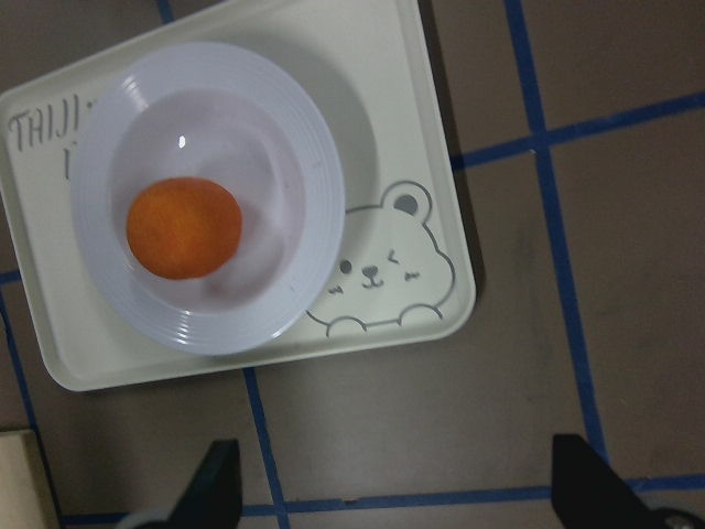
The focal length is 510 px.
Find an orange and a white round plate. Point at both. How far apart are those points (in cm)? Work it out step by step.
Orange: at (184, 220), depth ≈ 32.6 cm
White round plate: at (209, 110), depth ≈ 37.3 cm
Gap in the image plane ≈ 8.4 cm
Depth gap = 37.3 - 32.6 = 4.7 cm
Distance = sqrt(gap in the image plane^2 + depth gap^2) = sqrt(8.4^2 + 4.7^2) = 9.6 cm
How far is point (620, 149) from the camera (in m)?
0.316
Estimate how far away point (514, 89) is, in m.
0.329
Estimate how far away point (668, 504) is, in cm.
33.2
